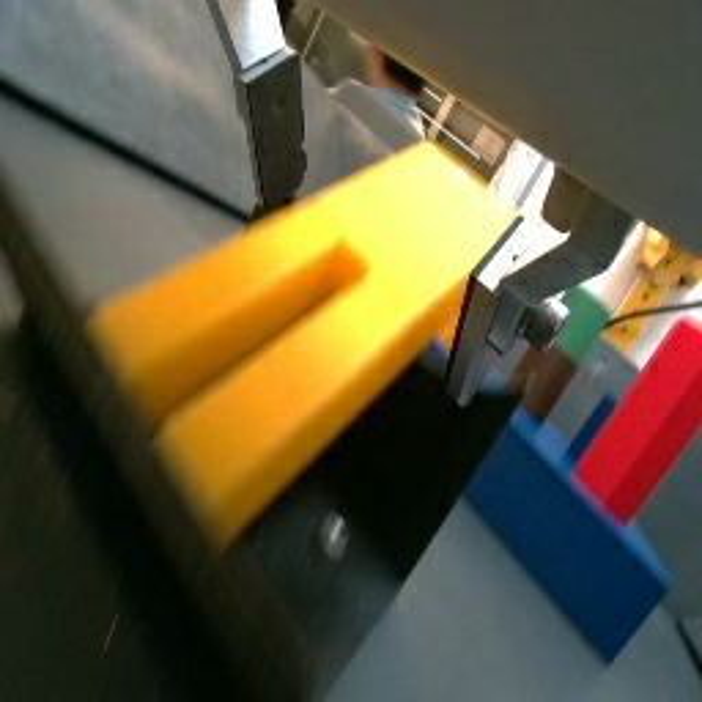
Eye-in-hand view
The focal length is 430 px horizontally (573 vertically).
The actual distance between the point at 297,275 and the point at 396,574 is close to 3.4 inches.
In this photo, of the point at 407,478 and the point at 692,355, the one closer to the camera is the point at 407,478.
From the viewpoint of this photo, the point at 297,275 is 5.3 inches away.
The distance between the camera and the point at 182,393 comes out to 4.6 inches.
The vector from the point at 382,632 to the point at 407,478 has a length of 1.5 inches.
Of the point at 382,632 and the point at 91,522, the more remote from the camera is the point at 382,632.
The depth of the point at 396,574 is 5.9 inches.
